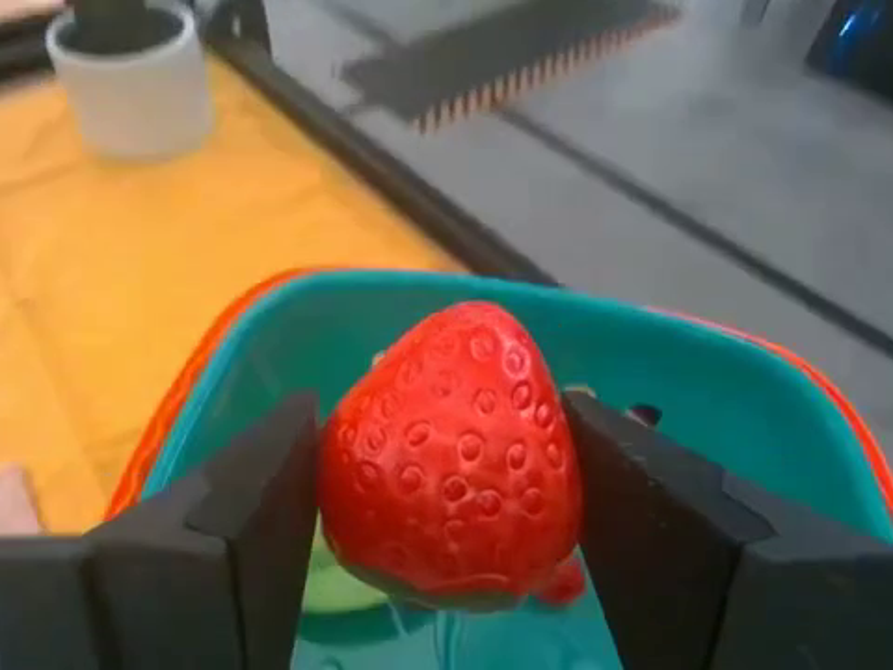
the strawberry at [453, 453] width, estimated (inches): 1.5
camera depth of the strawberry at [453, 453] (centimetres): 8.8
